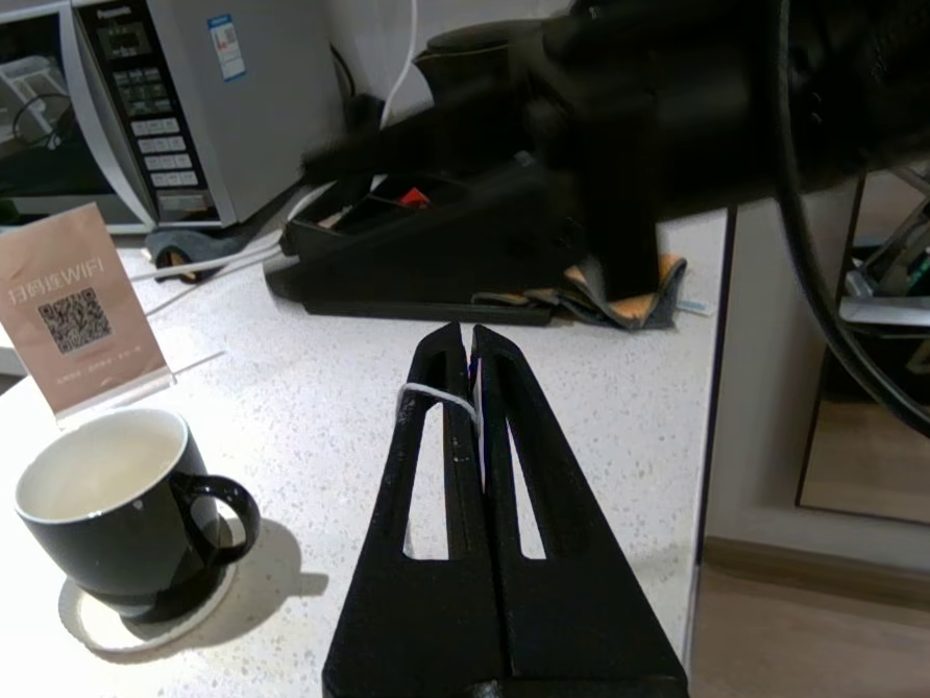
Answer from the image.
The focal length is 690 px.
From this photo, how wide is the cup? Tell me briefly.
Approximately 11.8 centimetres.
What depth does the camera see the cup at? Tell me briefly.
About 32.4 centimetres from the camera.
